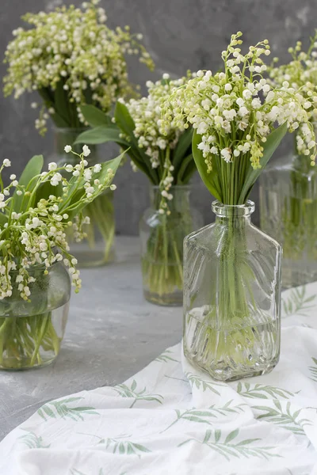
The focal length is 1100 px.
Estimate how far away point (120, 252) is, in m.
1.289
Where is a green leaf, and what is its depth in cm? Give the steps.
Location: (263, 161)
Endpoints: (238, 203), (284, 123)
Span in pixels = √((284 - 238)² + (203 - 123)²) = 92 px
Physical span ≈ 7.3 cm
Distance = focal length · physical span / span in pixels = 1100 · 7.3 / 92 = 87.3 cm
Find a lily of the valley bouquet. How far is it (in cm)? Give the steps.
Location: (163, 180)
Endpoints: (147, 83), (173, 303)
Span in pixels = √((173 - 147)² + (303 - 83)²) = 222 px
Physical span ≈ 21.5 cm
Distance = focal length · physical span / span in pixels = 1100 · 21.5 / 222 = 106.5 cm
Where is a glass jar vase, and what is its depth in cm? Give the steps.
Location: (232, 295)
Endpoints: (231, 207), (234, 379)
Span in pixels = √((234 - 231)² + (379 - 207)²) = 172 px
Physical span ≈ 14.3 cm
Distance = focal length · physical span / span in pixels = 1100 · 14.3 / 172 = 91.5 cm
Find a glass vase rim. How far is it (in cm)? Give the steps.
Location: (233, 208)
Endpoints: (211, 208), (254, 208)
Span in pixels = 254 - 211 = 43 px
Physical span ≈ 3.5 cm
Distance = focal length · physical span / span in pixels = 1100 · 3.5 / 43 = 89.5 cm
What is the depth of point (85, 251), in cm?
122.9
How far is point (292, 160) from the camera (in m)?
1.123
